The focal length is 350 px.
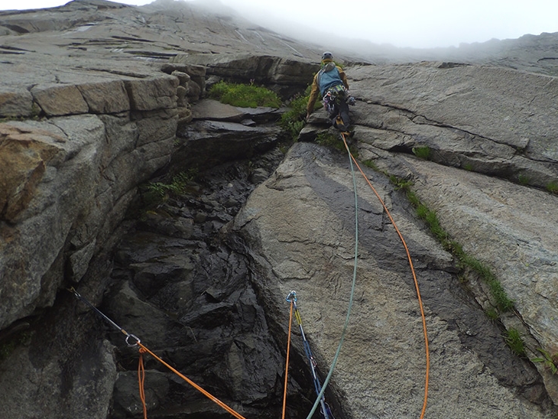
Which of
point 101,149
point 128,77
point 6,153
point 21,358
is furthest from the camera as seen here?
point 128,77

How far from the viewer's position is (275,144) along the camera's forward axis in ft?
36.8

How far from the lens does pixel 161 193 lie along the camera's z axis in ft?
28.0

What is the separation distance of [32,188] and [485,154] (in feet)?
28.5

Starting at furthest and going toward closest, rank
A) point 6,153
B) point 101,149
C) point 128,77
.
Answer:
point 128,77
point 101,149
point 6,153

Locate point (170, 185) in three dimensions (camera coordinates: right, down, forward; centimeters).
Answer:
(-269, -60, 907)

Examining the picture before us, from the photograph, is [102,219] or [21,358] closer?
[21,358]

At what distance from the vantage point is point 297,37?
27386 mm

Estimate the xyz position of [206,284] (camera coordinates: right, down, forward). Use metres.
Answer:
(-1.40, 1.48, 6.99)

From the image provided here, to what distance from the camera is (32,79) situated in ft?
20.9

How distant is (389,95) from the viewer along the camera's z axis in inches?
426

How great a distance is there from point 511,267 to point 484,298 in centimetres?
66

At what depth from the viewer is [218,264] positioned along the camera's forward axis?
740 cm

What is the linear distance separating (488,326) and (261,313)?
12.3ft

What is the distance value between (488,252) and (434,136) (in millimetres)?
4073

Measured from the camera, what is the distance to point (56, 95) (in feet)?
19.8

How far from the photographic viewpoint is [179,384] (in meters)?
5.51

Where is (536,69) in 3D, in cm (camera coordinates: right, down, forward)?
(1285, -696, 1703)

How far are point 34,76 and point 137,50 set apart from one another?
6991 mm

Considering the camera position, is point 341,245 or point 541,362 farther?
point 341,245

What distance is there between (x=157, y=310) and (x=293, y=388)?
9.10ft

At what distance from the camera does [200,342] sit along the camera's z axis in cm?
609

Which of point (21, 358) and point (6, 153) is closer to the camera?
point (6, 153)
